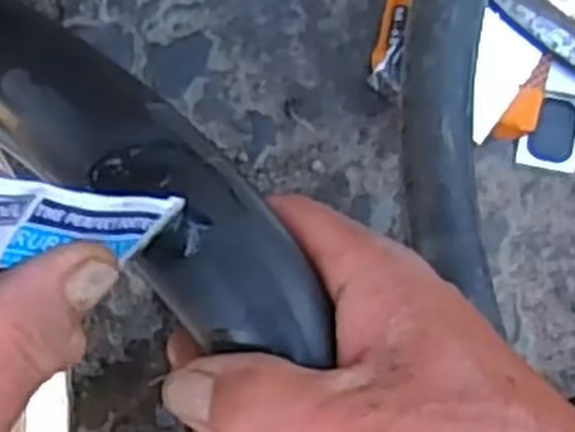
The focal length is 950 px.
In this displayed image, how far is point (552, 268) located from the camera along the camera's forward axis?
1.534 feet

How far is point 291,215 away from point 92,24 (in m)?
0.213

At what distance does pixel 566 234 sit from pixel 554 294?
0.102ft

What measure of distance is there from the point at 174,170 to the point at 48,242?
53 millimetres

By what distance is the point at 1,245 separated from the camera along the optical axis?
8.87 inches

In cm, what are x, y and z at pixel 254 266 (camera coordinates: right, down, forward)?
(-0.9, 1.4, 27.0)

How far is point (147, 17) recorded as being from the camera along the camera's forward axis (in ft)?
1.528

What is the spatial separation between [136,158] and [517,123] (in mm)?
240

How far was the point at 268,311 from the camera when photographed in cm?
26.7

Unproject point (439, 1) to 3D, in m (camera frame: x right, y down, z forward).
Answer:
(0.066, -0.091, 0.404)

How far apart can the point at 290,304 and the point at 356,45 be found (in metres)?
0.225

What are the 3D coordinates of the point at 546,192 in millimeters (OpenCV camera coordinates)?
(131, -12, 469)

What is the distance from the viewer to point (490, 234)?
1.534 feet

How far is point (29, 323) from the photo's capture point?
22.4cm

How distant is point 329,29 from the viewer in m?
0.465

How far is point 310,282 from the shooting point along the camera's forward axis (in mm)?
278

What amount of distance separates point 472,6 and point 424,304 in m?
0.192

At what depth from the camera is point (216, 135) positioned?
468mm
